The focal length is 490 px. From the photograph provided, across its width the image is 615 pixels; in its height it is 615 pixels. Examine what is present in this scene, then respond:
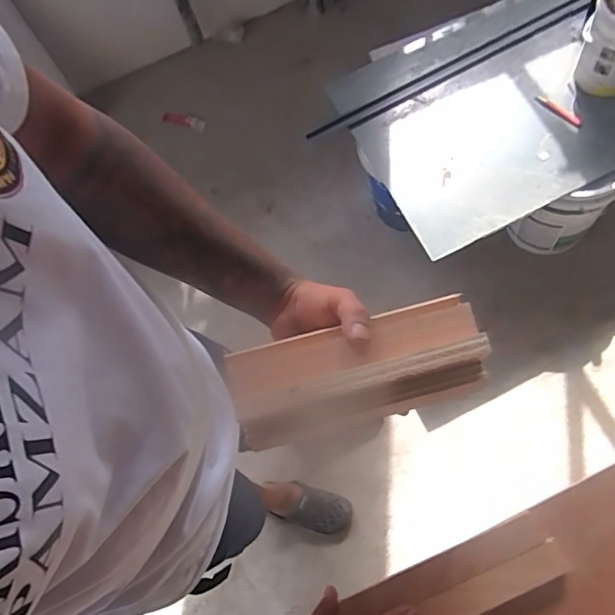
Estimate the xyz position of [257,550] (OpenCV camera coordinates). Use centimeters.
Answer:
(-13.9, 69.0, 133.0)

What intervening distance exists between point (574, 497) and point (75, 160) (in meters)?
0.561

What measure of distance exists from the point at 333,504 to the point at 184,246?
1.029m

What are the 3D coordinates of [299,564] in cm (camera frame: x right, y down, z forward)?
(-2.0, 72.1, 129.8)

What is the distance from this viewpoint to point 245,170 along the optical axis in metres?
1.908

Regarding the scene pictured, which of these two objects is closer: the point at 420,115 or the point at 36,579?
the point at 36,579

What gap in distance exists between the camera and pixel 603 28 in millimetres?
1201

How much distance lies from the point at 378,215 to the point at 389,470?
838mm

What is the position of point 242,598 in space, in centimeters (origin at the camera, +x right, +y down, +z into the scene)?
(-17.9, 81.2, 129.1)

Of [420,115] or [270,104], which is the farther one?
[270,104]

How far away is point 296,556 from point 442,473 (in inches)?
18.69

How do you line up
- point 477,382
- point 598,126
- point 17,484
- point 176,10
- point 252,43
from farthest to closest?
point 252,43 > point 176,10 > point 598,126 > point 477,382 > point 17,484

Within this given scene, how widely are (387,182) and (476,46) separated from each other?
0.505m

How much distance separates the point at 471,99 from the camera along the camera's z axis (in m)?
1.368

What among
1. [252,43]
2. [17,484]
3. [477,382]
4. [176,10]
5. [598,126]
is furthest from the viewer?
[252,43]

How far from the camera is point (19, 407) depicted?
0.261 m

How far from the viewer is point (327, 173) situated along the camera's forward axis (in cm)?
175.4

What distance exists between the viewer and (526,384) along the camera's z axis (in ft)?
4.480

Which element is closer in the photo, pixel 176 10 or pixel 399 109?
pixel 399 109

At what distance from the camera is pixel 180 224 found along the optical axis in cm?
45.9

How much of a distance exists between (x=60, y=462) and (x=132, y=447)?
9.1cm

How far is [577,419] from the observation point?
4.226ft

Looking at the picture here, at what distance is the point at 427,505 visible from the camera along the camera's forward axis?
128.4 centimetres
